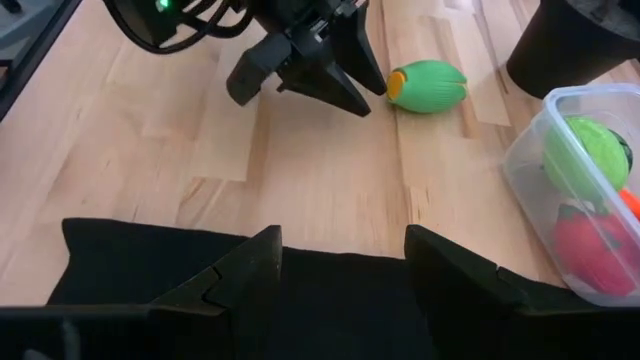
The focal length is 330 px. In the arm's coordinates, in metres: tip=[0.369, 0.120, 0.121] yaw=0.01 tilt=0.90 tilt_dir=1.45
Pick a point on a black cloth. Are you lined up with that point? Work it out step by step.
Black cloth: pixel (347, 316)
Where the gripper would land if lowered vertically: (304, 304)
Error right in the picture ≈ 0.030 m
Error up in the picture ≈ -0.006 m
Picture right, in the arm's axes = (cos(yaw), sin(yaw)) = (cos(0.01), sin(0.01)) = (1.000, 0.010)
Picture up, in the arm's axes = (-sin(yaw), cos(yaw)) = (-0.010, 1.000)
Move = error right × picture right + error up × picture up = 0.030 × (1.000, 0.010) + (-0.006) × (-0.010, 1.000) = (0.030, -0.006) m
Target = tip + move = (0.369, 0.120) + (0.030, -0.006) = (0.399, 0.114) m
Distance to move = √(0.030² + (-0.006)²) = 0.031 m
Lined up (within 0.02 m)? 0.031 ≥ 0.02, so no
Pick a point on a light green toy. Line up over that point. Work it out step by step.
Light green toy: pixel (425, 84)
Where the gripper would land if lowered vertically: (304, 304)
Error right in the picture ≈ 0.107 m
Error up in the picture ≈ 0.196 m
Picture right, in the arm's axes = (cos(yaw), sin(yaw)) = (cos(0.01), sin(0.01)) = (1.000, 0.010)
Picture up, in the arm's axes = (-sin(yaw), cos(yaw)) = (-0.010, 1.000)
Move = error right × picture right + error up × picture up = 0.107 × (1.000, 0.010) + 0.196 × (-0.010, 1.000) = (0.105, 0.197) m
Target = tip + move = (0.369, 0.120) + (0.105, 0.197) = (0.474, 0.317) m
Distance to move = √(0.105² + 0.197²) = 0.223 m
Lined up before moving (within 0.02 m)? 0.223 ≥ 0.02, so no
